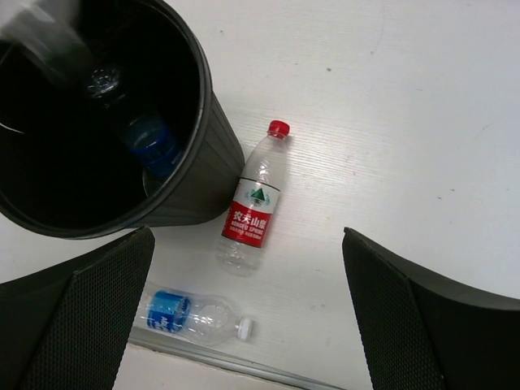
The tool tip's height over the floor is 0.35 meters.
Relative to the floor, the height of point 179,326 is 0.05 meters.
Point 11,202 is 0.26 meters above the floor.
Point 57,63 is 0.22 meters above the floor.
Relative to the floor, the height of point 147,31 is 0.22 meters.
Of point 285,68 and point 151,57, point 151,57 is higher.
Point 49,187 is 0.21 meters above the floor.
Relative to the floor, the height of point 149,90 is 0.15 meters.
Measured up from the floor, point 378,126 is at 0.00 meters.
